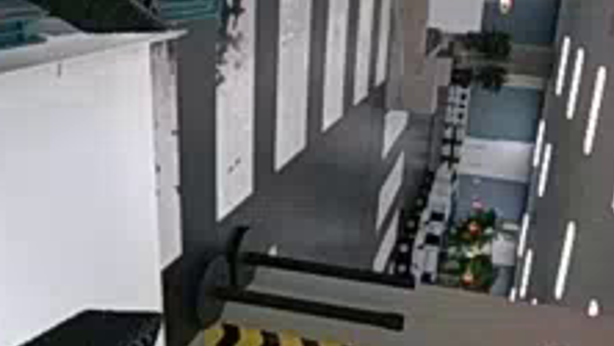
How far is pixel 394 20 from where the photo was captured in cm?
644.6

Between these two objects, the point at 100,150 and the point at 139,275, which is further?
the point at 139,275

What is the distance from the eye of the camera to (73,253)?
583 mm

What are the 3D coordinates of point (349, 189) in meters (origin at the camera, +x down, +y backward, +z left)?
(0.152, -5.511, -0.407)

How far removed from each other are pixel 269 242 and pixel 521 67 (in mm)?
11941

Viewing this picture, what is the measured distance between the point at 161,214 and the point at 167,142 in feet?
0.872

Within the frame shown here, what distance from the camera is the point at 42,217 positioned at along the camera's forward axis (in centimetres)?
53.8

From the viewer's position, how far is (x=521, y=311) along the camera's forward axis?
302.4 centimetres

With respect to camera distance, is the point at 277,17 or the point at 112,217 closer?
the point at 112,217

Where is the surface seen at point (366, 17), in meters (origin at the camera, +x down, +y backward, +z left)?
(-1.326, -5.101, -0.518)

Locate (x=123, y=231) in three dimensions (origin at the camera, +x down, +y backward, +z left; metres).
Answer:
(0.061, -0.655, 0.191)

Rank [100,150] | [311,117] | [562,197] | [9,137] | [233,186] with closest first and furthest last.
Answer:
[9,137] → [100,150] → [233,186] → [311,117] → [562,197]

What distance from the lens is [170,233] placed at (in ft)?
7.718

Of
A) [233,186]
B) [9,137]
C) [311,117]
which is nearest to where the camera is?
[9,137]

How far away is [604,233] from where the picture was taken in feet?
21.552

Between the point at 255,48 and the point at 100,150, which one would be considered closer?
the point at 100,150

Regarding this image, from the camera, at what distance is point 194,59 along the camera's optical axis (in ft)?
7.712

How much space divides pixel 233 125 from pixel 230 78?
8.68 inches

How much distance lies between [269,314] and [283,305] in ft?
0.975

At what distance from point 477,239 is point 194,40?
912.4cm

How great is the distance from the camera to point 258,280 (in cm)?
328.6

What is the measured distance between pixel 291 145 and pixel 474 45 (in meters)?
11.506

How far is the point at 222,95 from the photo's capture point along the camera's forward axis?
2.625 metres
